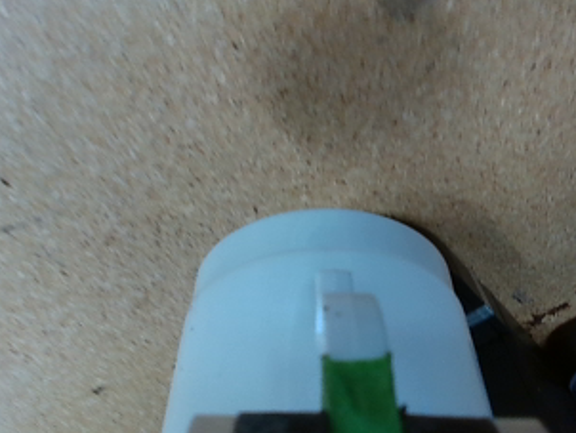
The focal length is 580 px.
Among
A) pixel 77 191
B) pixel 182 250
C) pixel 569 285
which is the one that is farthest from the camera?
pixel 569 285

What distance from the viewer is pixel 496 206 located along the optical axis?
0.936 ft

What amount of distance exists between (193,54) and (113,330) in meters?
0.161

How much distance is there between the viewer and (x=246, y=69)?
22.5 centimetres

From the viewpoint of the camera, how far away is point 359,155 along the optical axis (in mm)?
256

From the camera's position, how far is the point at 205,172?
253mm

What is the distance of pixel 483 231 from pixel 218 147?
0.468 feet

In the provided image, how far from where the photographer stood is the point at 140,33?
21.1 cm

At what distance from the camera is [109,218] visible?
262 millimetres

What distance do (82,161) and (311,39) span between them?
0.105 metres

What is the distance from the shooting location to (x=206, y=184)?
10.10 inches

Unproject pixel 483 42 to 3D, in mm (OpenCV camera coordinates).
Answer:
(77, -68, 229)

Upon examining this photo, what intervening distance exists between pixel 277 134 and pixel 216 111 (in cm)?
2.7

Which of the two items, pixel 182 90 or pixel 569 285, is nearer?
pixel 182 90

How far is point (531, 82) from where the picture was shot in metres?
0.243

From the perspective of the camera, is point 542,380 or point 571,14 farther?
point 542,380

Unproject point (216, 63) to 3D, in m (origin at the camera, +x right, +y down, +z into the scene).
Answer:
(-0.027, -0.058, 0.222)

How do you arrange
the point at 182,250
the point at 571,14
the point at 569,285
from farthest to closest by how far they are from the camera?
the point at 569,285 > the point at 182,250 > the point at 571,14

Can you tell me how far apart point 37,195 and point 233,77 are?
99 mm

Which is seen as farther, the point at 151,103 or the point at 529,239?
the point at 529,239

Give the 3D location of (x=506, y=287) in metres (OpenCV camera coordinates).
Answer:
(0.122, 0.039, 0.325)

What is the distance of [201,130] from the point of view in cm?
23.9

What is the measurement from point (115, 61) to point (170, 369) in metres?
0.186
